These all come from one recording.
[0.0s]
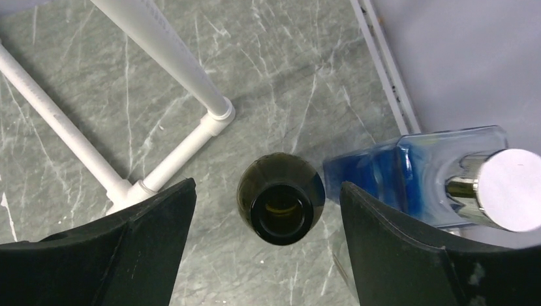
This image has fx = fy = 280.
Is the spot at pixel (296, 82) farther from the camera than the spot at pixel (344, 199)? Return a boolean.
true
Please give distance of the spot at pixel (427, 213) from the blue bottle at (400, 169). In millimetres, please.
~25 mm
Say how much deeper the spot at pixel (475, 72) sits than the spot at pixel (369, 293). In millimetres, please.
~212 mm
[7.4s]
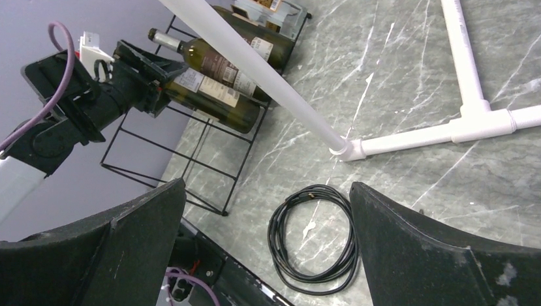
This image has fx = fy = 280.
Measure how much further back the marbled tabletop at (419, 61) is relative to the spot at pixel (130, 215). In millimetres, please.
~377 mm
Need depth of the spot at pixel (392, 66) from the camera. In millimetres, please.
~502 mm
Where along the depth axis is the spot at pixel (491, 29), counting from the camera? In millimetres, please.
~423 mm
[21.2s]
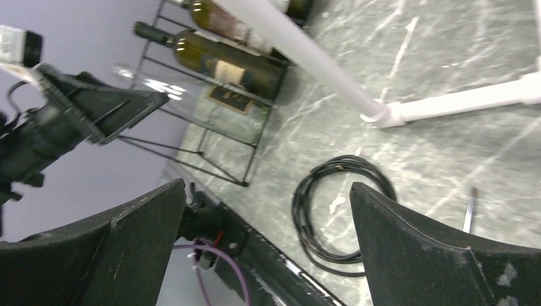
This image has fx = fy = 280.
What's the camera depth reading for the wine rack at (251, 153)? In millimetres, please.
~599 mm
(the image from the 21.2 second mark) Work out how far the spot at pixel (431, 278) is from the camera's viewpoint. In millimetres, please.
~69 mm
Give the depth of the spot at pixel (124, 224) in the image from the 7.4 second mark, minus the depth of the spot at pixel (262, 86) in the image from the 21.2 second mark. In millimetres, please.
-434 mm
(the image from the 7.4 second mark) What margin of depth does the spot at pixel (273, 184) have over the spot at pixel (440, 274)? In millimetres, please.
~507 mm
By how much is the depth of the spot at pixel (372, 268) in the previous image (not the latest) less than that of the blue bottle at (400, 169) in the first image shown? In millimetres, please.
37 mm
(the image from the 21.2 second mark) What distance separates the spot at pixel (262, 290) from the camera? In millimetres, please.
~500 mm
